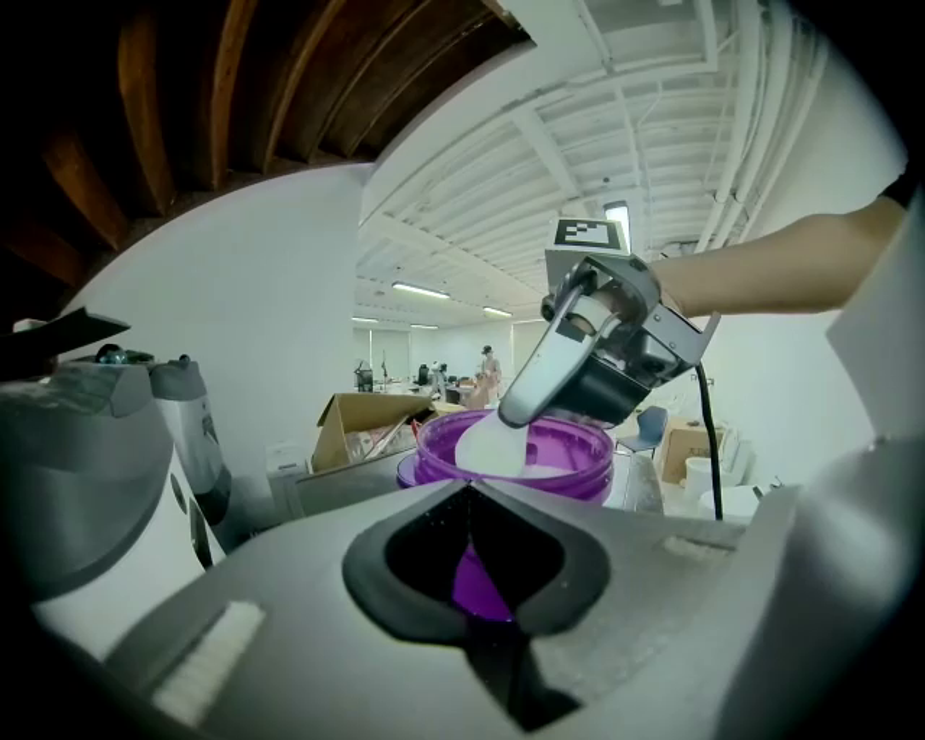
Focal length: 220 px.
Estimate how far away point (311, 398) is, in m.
1.105
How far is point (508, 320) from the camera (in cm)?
507.2
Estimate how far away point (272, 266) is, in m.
0.848
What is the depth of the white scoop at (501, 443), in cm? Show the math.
Actual span ≈ 4.4 cm
Endpoints: (459, 440), (525, 446)
Span in the image = √((525 − 459)² + (446 − 440)²) = 66 px
Depth = focal length × actual span / span in the image = 220 × 4.4 / 66 = 14.7 cm
